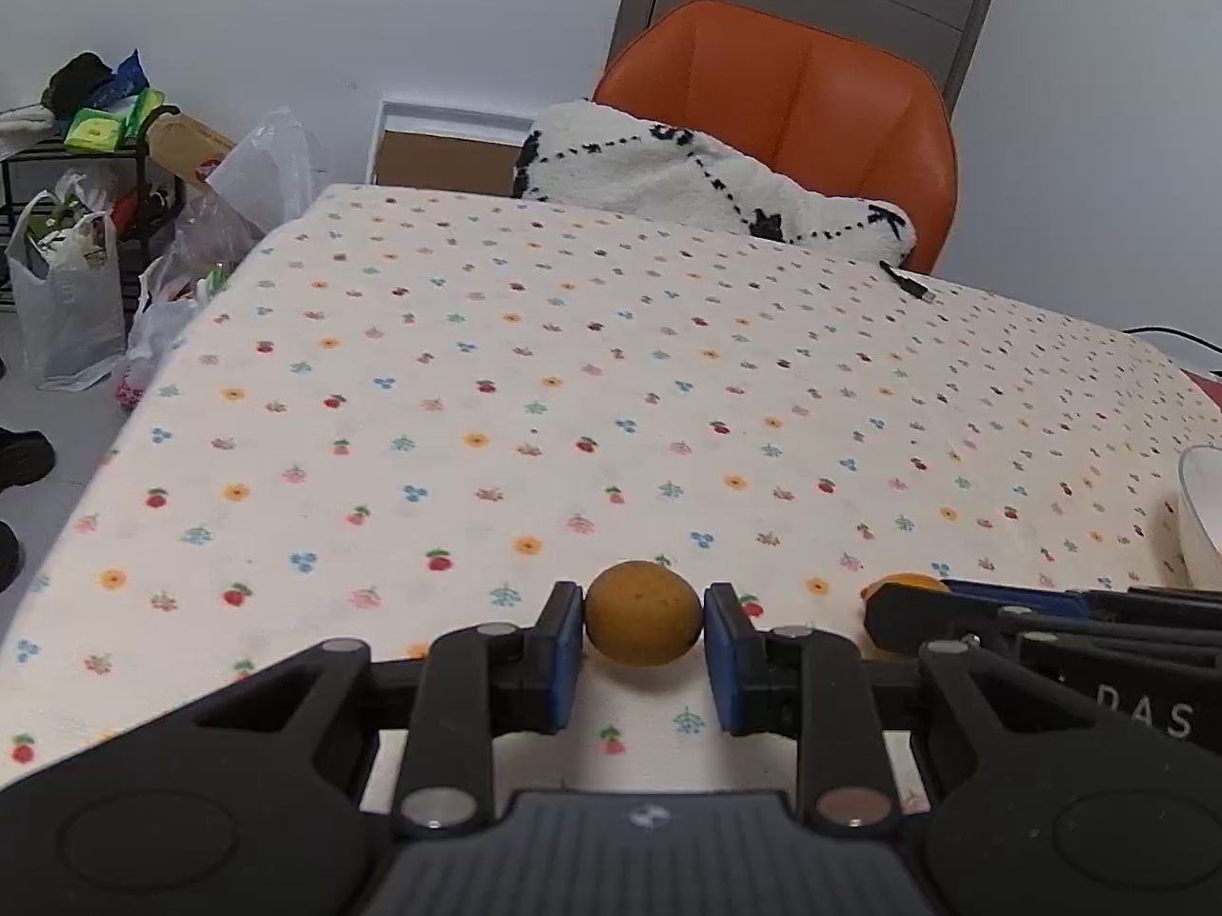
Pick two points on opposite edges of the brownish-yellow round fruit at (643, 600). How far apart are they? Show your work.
Actual size: about 2.4 cm
Opposite edges: (643, 561), (643, 666)
Apparent size = 666 - 561 = 105 px
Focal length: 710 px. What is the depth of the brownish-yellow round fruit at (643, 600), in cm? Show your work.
Depth = focal length * actual size / apparent size = 710 * 2.4 / 105 = 16.2 cm
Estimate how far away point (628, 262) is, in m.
0.38
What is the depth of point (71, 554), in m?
0.15
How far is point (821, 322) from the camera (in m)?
0.38
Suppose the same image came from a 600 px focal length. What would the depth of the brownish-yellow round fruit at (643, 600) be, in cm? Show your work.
Depth = focal length * actual size / apparent size = 600 * 2.4 / 105 = 13.7 cm
